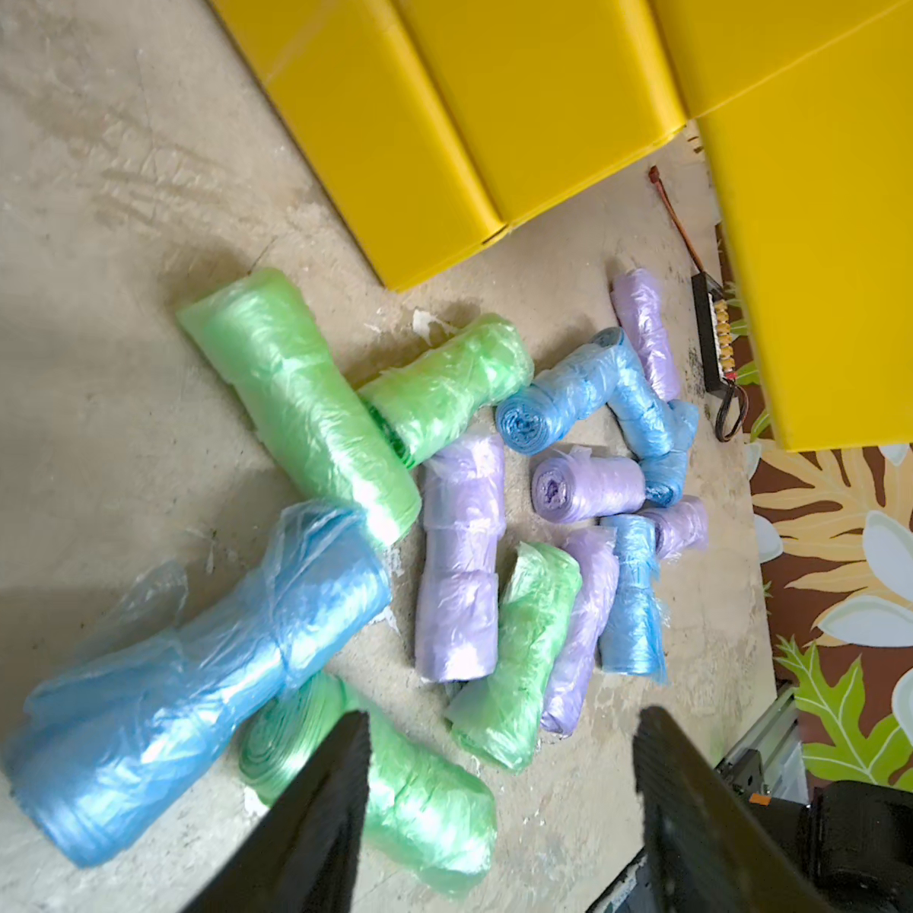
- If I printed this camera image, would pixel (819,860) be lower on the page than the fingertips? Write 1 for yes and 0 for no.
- 1.
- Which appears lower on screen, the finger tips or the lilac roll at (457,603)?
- The finger tips are lower in the photo.
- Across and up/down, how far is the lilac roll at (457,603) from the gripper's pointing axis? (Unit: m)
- The sideways and vertical offset from the gripper's axis to the lilac roll at (457,603) is 0.023 metres to the left and 0.068 metres down.
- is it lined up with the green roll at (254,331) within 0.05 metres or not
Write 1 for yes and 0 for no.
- 0
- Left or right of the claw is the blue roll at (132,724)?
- Left.
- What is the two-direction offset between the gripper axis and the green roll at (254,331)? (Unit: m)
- It's 0.084 metres to the left and 0.044 metres up in the gripper's frame.
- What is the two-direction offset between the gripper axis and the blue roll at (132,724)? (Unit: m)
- The alignment correction needed for the blue roll at (132,724) in the gripper frame is 0.094 metres to the left and 0.026 metres down.
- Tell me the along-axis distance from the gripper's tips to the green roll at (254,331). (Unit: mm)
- It's 104 millimetres.
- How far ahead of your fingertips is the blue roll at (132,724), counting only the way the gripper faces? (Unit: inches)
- 0.9 inches ahead.
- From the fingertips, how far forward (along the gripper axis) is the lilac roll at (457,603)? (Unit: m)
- The lilac roll at (457,603) is 0.107 metres ahead.
